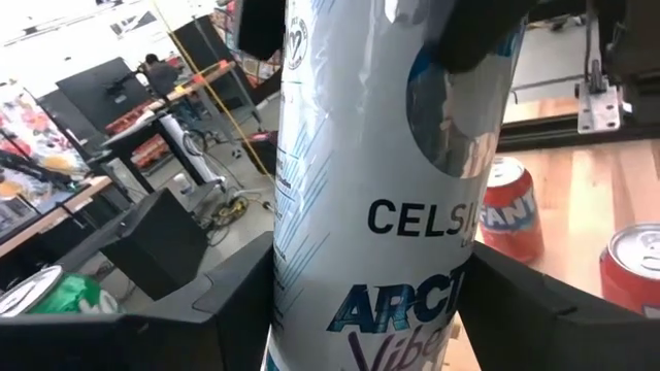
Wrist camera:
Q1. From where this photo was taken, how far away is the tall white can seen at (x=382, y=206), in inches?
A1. 2.7 in

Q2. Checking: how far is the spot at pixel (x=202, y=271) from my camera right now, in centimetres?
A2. 237.7 cm

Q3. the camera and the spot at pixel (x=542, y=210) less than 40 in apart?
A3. yes

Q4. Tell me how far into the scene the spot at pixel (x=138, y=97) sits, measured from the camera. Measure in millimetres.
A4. 2960 mm

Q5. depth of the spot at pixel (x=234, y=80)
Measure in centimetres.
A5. 434.7 cm

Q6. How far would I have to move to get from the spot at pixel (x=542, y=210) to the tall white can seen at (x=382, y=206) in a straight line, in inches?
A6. 18.6 in

